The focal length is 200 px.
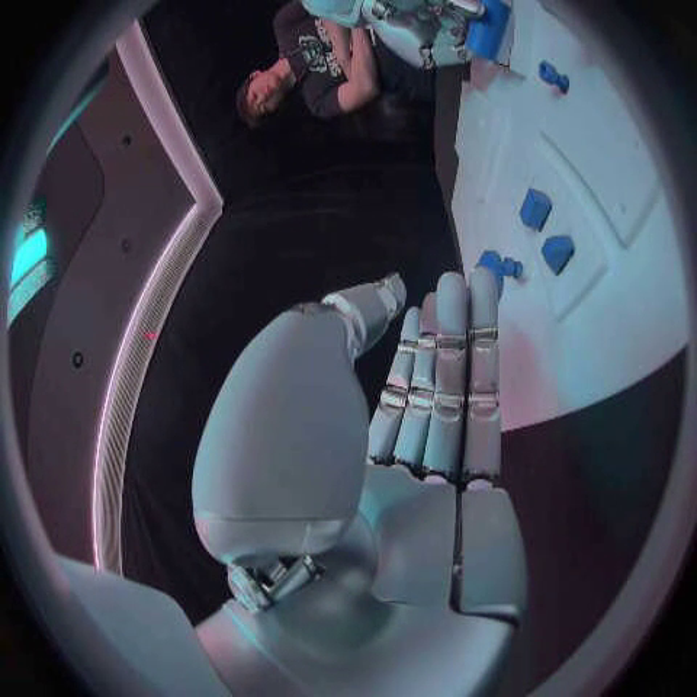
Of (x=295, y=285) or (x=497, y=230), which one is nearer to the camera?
(x=497, y=230)

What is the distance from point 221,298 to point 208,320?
0.106 m

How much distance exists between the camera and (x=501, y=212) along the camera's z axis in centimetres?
18.1

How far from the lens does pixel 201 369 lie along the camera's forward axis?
0.727m

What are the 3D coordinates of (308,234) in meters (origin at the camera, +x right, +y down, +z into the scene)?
(-0.187, -0.394, 0.781)

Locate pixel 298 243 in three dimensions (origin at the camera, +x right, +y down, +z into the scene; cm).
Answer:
(-23.1, -36.5, 78.4)

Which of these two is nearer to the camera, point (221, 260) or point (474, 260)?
point (474, 260)

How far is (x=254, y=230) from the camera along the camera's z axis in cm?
90.4

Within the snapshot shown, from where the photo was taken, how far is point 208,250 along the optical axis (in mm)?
994

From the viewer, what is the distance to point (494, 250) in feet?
0.695

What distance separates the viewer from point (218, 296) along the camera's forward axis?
0.829 m

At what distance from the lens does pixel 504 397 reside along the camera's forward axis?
190mm

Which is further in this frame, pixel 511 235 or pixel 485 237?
pixel 485 237

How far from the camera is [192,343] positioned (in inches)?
30.99

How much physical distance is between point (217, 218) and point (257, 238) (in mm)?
579

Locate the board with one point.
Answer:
(610, 334)

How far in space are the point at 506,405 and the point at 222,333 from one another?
0.936 meters

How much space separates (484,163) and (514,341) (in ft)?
0.713
